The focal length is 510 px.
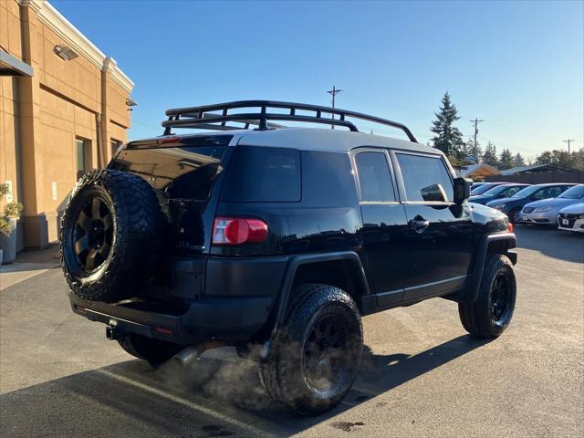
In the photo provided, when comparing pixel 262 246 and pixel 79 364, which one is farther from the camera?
pixel 79 364

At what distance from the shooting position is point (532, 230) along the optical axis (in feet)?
53.6

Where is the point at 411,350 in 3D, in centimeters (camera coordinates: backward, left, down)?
(-510, -118, 131)

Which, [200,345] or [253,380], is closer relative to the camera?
[200,345]

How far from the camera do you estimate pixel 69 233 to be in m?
3.62

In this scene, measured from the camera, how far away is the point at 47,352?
4.97 metres

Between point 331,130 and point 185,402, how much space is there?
236 centimetres

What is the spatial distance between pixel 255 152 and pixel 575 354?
12.4ft

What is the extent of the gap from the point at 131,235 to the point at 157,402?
1.46m

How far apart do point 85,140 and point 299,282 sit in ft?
56.6

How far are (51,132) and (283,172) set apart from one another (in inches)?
522

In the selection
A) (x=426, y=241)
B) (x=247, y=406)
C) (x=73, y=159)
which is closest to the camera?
(x=247, y=406)

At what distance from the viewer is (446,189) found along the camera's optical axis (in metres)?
5.14

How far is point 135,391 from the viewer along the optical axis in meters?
4.04

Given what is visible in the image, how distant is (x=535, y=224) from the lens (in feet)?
53.2

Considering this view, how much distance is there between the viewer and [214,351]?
5.03m

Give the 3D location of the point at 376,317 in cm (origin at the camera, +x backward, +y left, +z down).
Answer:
(-639, -105, 122)

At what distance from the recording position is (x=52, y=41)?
47.0 feet

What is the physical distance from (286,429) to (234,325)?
2.86 feet

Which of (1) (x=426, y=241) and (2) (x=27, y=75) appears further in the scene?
(2) (x=27, y=75)

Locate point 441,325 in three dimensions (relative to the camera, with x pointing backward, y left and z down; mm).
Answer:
(-6027, -1754, 1250)

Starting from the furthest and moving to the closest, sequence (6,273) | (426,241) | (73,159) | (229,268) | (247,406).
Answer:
(73,159) > (6,273) > (426,241) > (247,406) > (229,268)

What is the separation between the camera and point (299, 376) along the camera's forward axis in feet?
11.1
